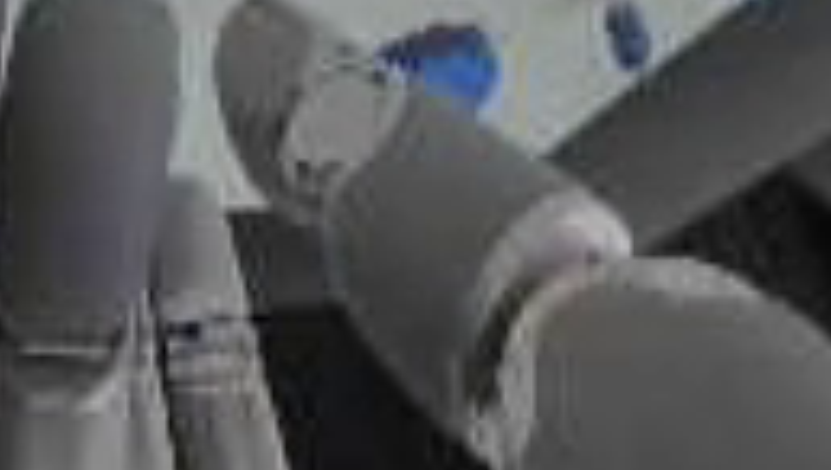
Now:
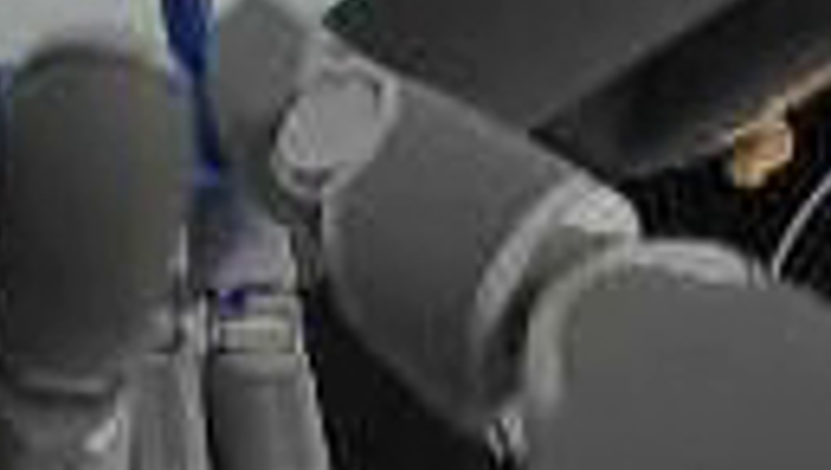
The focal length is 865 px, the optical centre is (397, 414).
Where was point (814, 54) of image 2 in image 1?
out of view
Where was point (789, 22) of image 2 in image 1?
out of view
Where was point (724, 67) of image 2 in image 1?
out of view
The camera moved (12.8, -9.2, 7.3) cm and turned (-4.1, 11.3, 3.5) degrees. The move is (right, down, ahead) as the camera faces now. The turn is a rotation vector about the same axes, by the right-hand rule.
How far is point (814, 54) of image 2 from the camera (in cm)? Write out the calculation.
Match in image 1: out of view, so can't triangulate
Depth ~ 121.9 cm
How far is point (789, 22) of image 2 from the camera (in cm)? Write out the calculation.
Match in image 1: out of view, so can't triangulate
Depth ~ 120.5 cm
